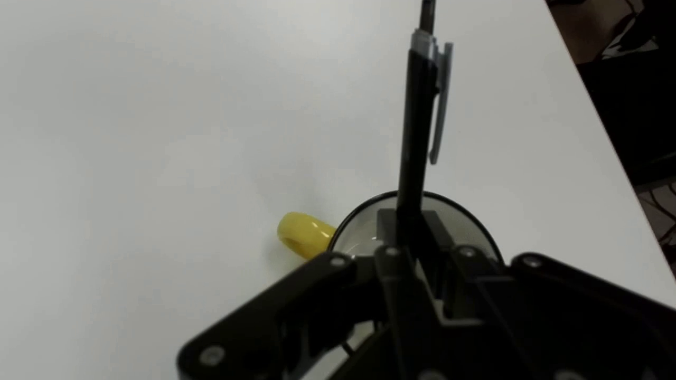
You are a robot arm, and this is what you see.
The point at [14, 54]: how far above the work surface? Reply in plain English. Its height is 0 millimeters.
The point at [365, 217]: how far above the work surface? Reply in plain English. Its height is 88 millimeters.
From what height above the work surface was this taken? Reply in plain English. It's 281 millimeters up.
